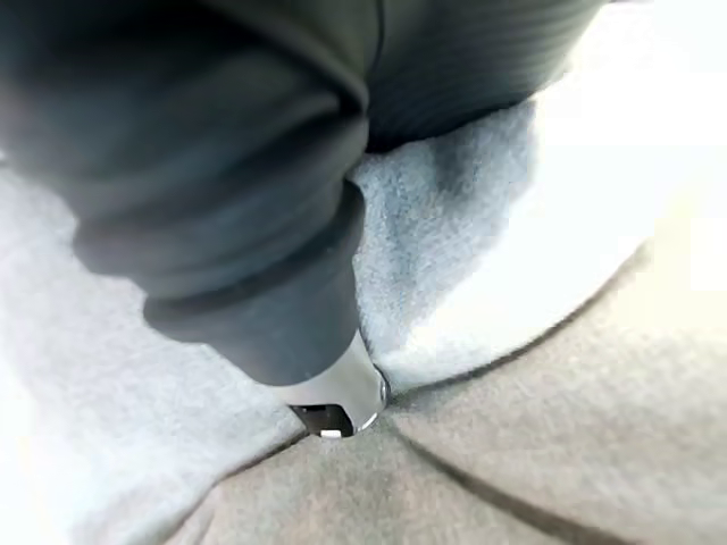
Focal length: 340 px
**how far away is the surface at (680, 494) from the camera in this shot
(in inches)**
3.4

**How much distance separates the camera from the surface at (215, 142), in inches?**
2.5

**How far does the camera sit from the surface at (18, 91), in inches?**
3.1

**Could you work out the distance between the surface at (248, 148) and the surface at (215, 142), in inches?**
0.2

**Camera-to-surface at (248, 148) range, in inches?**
2.6

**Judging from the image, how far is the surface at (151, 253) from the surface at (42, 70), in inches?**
2.2

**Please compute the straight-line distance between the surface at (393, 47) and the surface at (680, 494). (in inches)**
5.0

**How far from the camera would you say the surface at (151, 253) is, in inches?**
2.6

